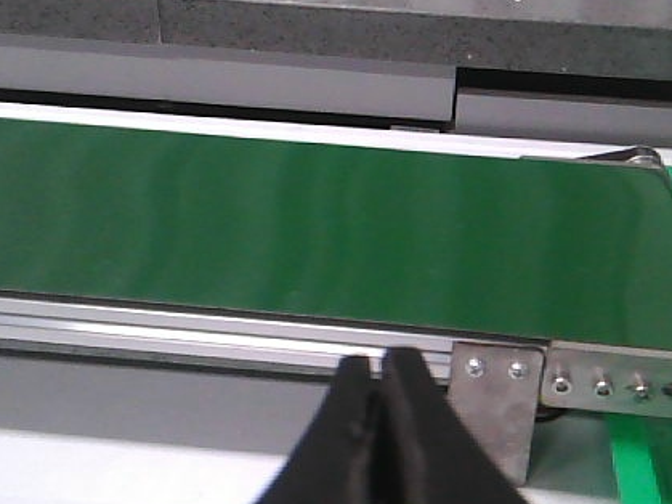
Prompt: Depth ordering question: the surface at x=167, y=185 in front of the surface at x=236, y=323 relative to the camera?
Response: no

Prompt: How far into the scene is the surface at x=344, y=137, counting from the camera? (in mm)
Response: 592 millimeters

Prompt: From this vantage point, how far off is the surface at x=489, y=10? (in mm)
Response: 558 millimeters

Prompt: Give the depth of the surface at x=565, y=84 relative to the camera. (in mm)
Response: 587 millimeters

